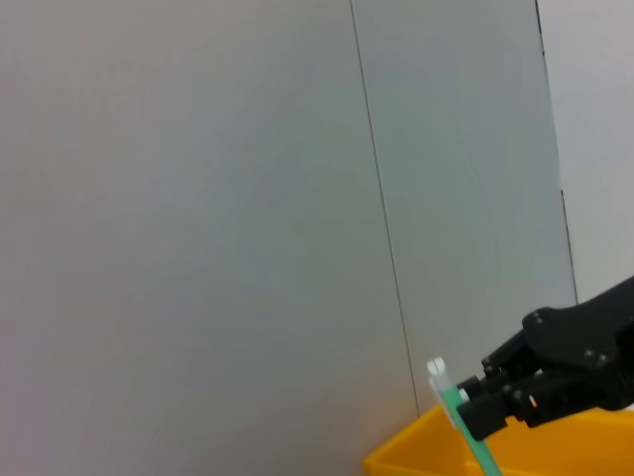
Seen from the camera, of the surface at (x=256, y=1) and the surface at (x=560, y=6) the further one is the surface at (x=560, y=6).
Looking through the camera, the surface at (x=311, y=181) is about 457 millimetres away.
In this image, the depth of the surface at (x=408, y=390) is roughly 532 millimetres.
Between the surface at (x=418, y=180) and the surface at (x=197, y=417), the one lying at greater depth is the surface at (x=418, y=180).
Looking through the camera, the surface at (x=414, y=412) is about 537 millimetres away.
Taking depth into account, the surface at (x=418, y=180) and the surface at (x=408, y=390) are 181 millimetres apart.
